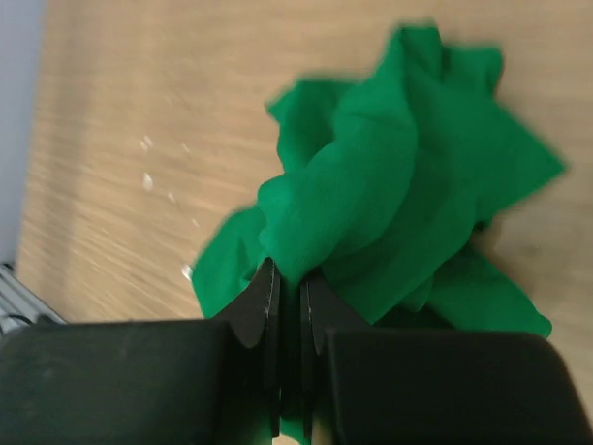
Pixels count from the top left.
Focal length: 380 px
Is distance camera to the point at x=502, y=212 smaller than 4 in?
no
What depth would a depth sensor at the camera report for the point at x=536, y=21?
around 8.1 in
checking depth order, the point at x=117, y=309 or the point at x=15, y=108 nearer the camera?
the point at x=117, y=309
